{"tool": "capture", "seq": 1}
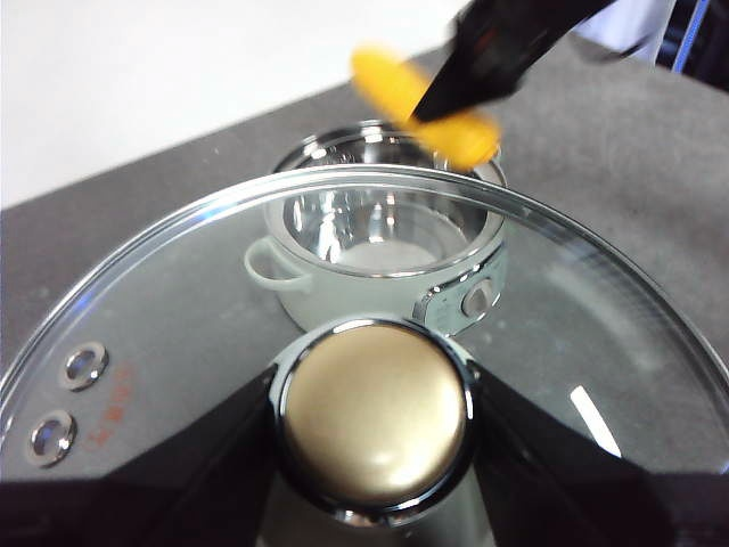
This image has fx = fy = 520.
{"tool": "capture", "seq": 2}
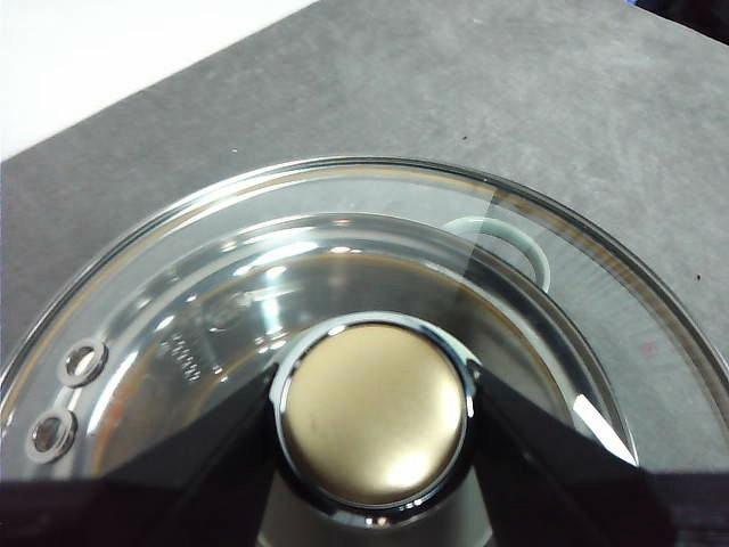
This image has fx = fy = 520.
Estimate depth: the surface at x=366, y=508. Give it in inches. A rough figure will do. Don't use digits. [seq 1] four inches
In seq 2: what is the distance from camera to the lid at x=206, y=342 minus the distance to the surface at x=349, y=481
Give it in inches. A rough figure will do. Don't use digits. three inches
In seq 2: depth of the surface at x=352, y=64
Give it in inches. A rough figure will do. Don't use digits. twenty-three inches
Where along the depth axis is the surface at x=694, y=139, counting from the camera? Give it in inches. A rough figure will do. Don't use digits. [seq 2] twenty-one inches
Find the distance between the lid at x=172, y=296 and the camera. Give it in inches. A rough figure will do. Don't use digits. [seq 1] eight inches
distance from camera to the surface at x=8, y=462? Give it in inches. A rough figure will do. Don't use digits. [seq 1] six inches
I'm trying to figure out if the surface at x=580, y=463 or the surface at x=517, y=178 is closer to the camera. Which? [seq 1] the surface at x=580, y=463
